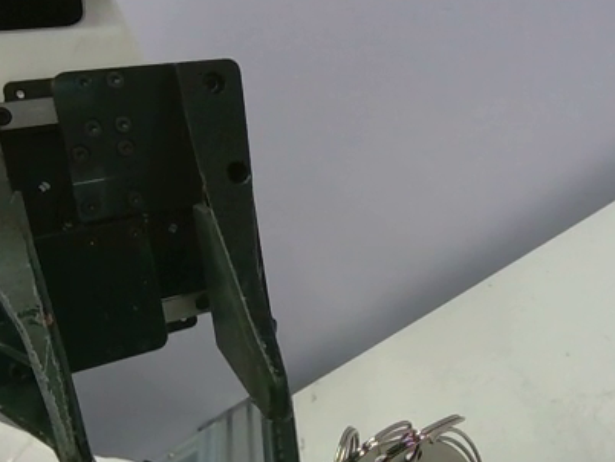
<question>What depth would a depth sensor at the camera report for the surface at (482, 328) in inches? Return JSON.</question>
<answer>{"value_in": 23.6}</answer>
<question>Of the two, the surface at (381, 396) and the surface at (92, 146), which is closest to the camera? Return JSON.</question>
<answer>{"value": "surface at (92, 146)"}</answer>
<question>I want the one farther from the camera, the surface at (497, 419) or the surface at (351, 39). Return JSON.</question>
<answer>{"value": "surface at (351, 39)"}</answer>
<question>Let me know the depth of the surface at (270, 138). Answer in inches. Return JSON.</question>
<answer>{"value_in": 26.1}</answer>
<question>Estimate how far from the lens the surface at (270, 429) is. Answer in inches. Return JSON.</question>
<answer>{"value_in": 26.4}</answer>
